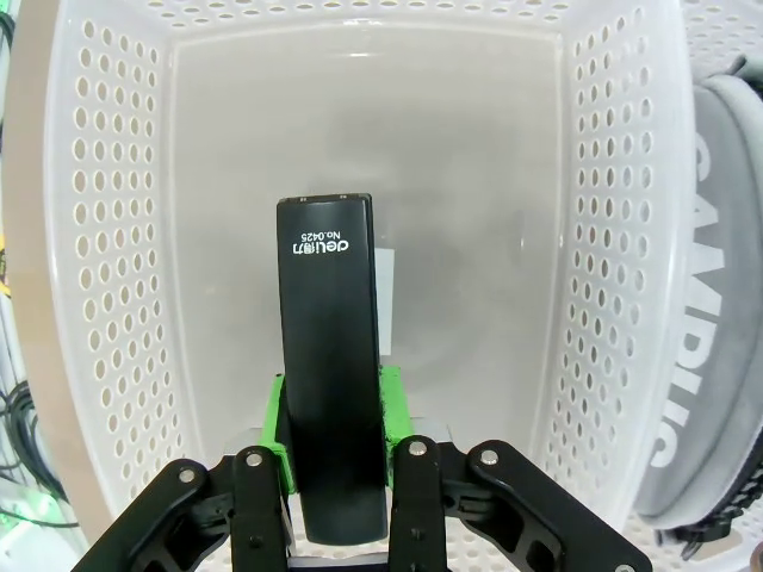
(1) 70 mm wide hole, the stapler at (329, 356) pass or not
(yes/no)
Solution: Yes.
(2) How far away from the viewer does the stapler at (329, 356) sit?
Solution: Depth: 0.125 m.
